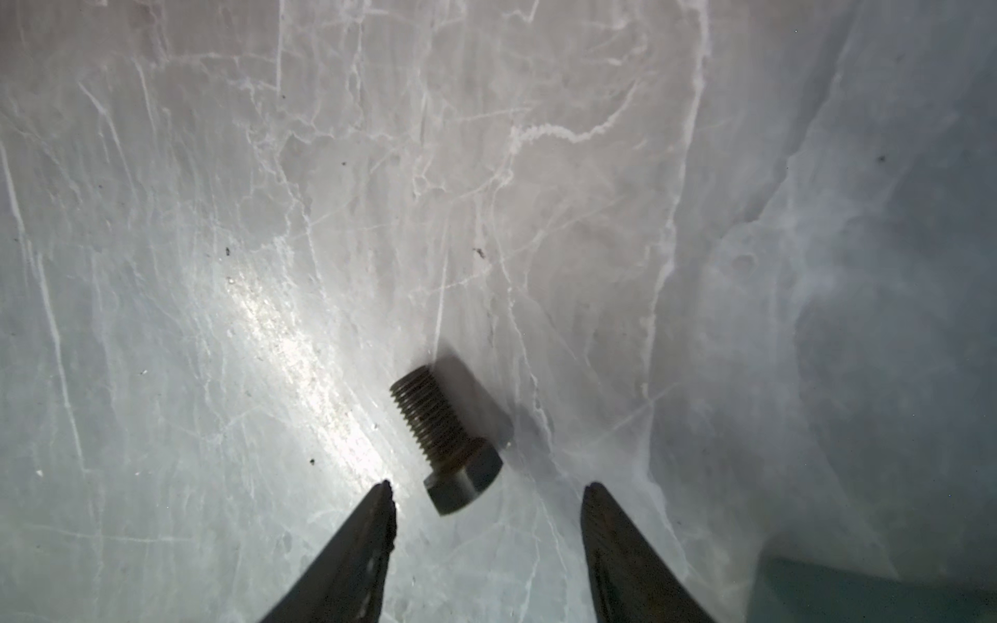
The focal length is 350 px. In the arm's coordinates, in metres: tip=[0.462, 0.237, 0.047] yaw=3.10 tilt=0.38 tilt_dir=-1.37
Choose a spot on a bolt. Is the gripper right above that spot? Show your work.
Bolt: pixel (465, 461)
Going straight down, the gripper lands at: (486, 480)
Error right in the picture ≈ -0.006 m
Error up in the picture ≈ 0.006 m
Picture right, in the arm's axes = (cos(yaw), sin(yaw)) = (cos(3.10), sin(3.10)) = (-0.999, 0.042)
Picture up, in the arm's axes = (-sin(yaw), cos(yaw)) = (-0.042, -0.999)
Move = error right · picture right + error up · picture up = -0.006 · (-0.999, 0.042) + 0.006 · (-0.042, -0.999) = (0.006, -0.006) m
Goal = tip + move = (0.462, 0.237) + (0.006, -0.006) = (0.468, 0.231) m
Length of the move = √(0.006² + (-0.006)²) = 0.008 m
Lined up (within 0.02 m)? 0.008 < 0.02, so yes
